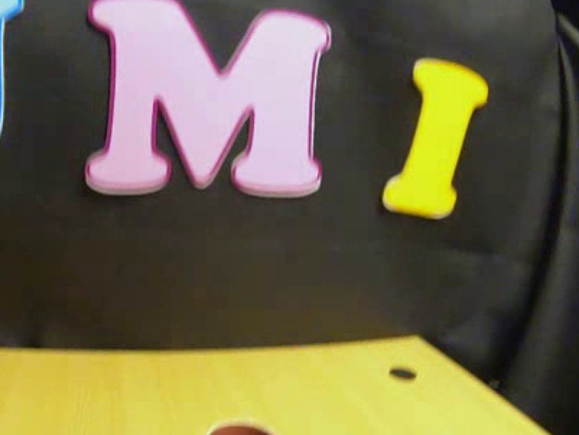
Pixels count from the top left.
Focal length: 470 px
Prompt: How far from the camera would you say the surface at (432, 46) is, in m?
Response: 0.754 meters.

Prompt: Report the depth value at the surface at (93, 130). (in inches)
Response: 22.3 inches.

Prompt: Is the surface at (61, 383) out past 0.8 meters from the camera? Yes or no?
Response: No.

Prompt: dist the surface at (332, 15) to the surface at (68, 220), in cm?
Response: 54.2 centimeters.

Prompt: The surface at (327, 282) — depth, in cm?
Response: 81.7 centimeters.

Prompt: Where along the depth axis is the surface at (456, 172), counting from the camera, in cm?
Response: 85.2 centimeters.

